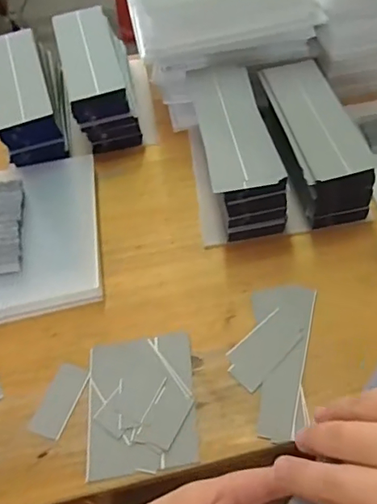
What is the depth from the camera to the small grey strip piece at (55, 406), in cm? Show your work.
Opposite edges: (77, 365), (41, 437)
True span across the view: about 5.9 cm
Span in the image = sqrt((77 - 41)^2 + (437 - 365)^2) = 80 px
Focal length: about 510 px
Depth = focal length * true span / span in the image = 510 * 5.9 / 80 = 37.6 cm
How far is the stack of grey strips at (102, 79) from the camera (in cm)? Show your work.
Opposite edges: (83, 9), (112, 151)
True span across the view: about 15.6 cm
Span in the image = sqrt((112 - 83)^2 + (151 - 9)^2) = 145 px
Depth = focal length * true span / span in the image = 510 * 15.6 / 145 = 54.9 cm
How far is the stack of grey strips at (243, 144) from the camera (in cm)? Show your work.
Opposite edges: (225, 66), (262, 236)
True span across the view: about 16.2 cm
Span in the image = sqrt((262 - 225)^2 + (236 - 66)^2) = 174 px
Depth = focal length * true span / span in the image = 510 * 16.2 / 174 = 47.5 cm
